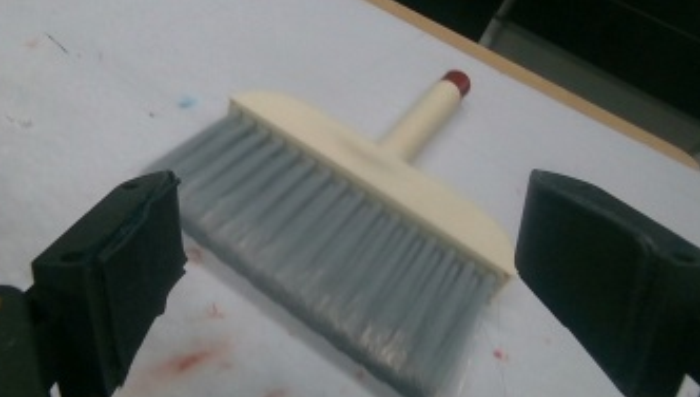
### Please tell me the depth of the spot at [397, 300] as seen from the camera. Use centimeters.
18.3

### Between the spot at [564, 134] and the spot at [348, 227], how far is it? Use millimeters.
249

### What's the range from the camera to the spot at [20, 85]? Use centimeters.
21.7

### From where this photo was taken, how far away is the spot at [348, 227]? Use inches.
8.0

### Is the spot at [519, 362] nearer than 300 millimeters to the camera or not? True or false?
True.

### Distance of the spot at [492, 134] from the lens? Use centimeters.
33.8

